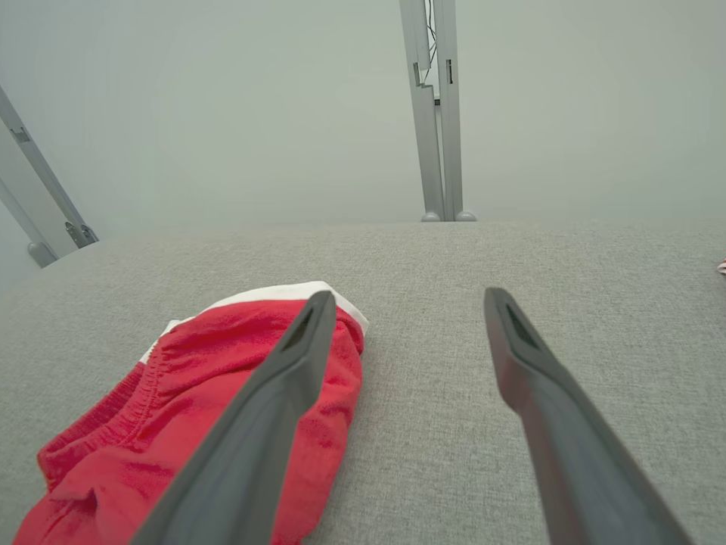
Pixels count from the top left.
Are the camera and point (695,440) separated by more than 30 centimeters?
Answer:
no
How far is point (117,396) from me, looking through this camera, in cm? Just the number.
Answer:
24.0
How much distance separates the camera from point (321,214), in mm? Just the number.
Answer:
811
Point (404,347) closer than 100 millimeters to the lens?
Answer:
no
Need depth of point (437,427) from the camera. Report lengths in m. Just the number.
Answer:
0.206
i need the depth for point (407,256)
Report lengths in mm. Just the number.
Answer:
359
